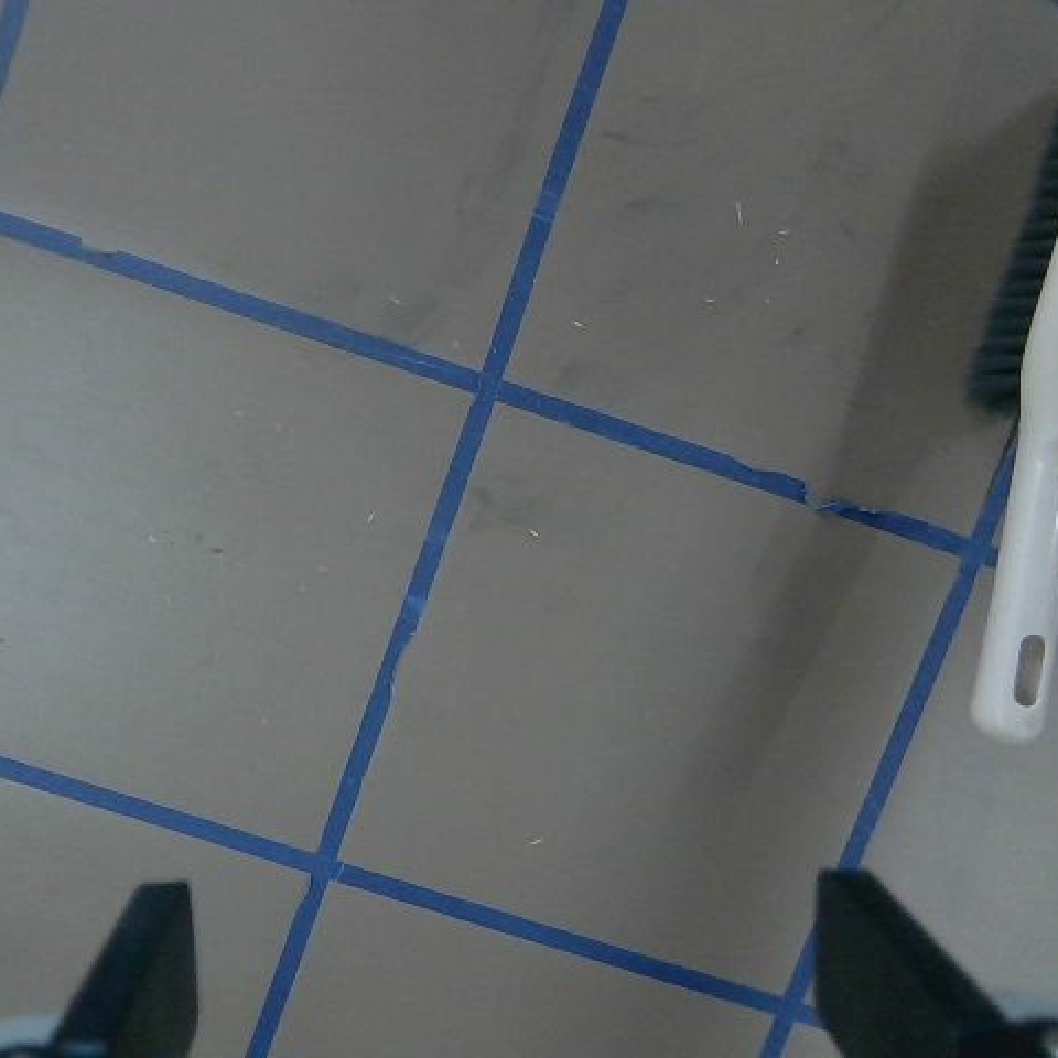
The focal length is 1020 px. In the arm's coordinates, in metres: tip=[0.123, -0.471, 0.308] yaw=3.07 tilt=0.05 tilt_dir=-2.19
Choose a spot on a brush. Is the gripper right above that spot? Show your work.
Brush: pixel (1050, 351)
Where the gripper would land: (436, 616)
Offset right in the picture ≈ 0.242 m
Offset up in the picture ≈ 0.110 m
Picture right, in the arm's axes = (cos(yaw), sin(yaw)) = (cos(3.07), sin(3.07)) = (-0.997, 0.072)
Picture up, in the arm's axes = (-sin(yaw), cos(yaw)) = (-0.072, -0.997)
Move = offset right × picture right + offset up × picture up = 0.242 × (-0.997, 0.072) + 0.110 × (-0.072, -0.997) = (-0.249, -0.092) m
New position = tip + move = (0.123, -0.471) + (-0.249, -0.092) = (-0.126, -0.563) m
Length of the move = √((-0.249)² + (-0.092)²) = 0.265 m
Lined up (within 0.02 m)? 0.265 ≥ 0.02, so no
